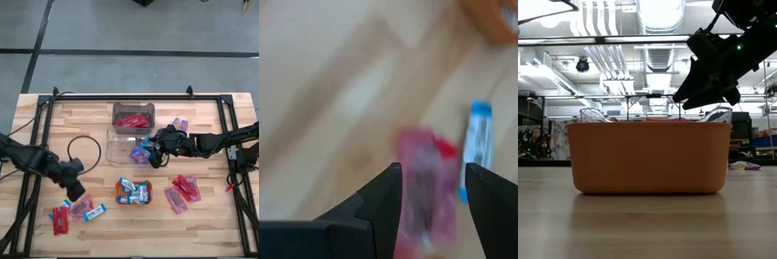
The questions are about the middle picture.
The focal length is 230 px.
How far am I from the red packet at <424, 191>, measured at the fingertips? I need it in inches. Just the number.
4.2
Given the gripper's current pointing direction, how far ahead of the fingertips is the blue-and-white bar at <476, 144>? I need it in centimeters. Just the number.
10.3
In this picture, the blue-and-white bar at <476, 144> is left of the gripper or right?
right
